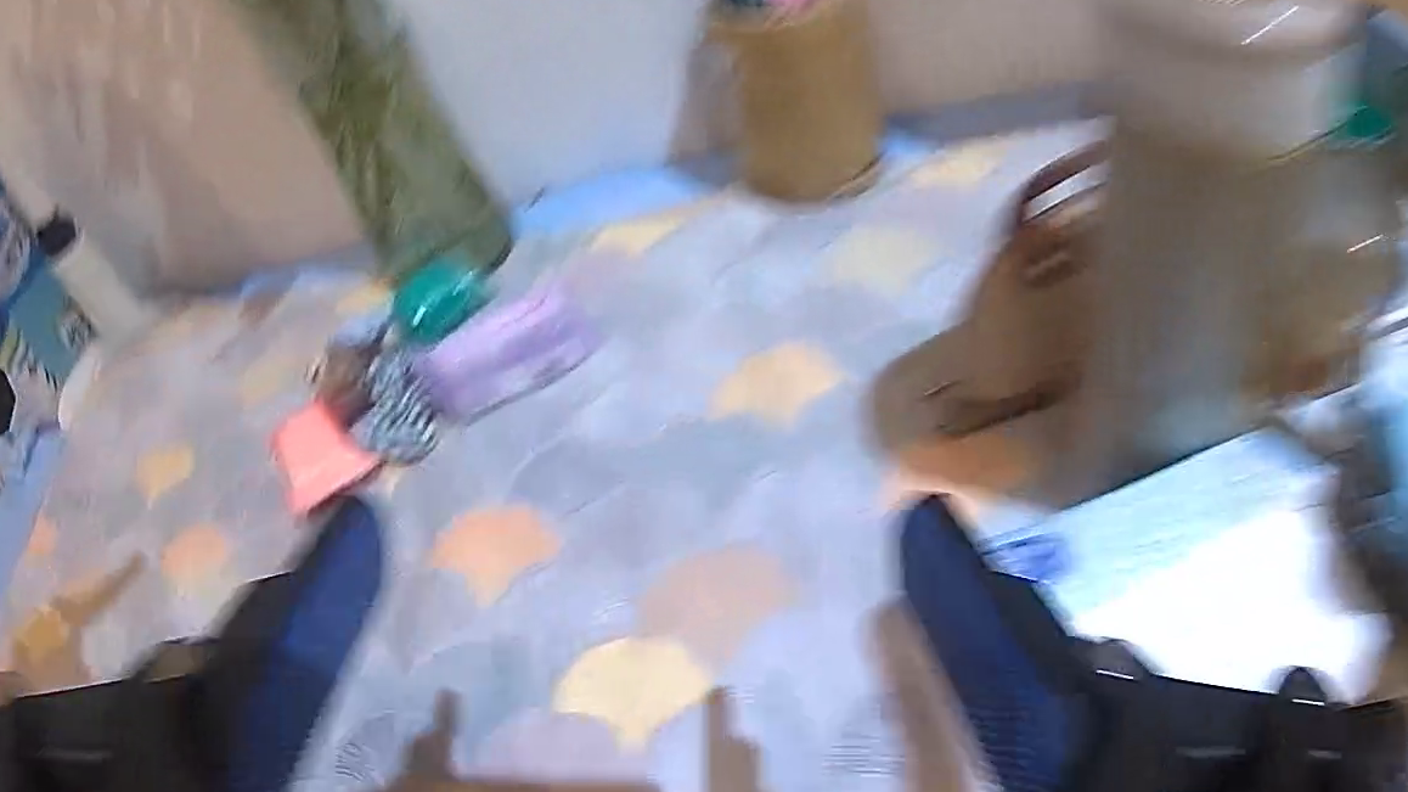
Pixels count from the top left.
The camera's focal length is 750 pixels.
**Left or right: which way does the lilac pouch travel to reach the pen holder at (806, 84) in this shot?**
right

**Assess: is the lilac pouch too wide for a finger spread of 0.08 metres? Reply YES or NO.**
NO.

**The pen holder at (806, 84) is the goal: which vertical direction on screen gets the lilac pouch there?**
up

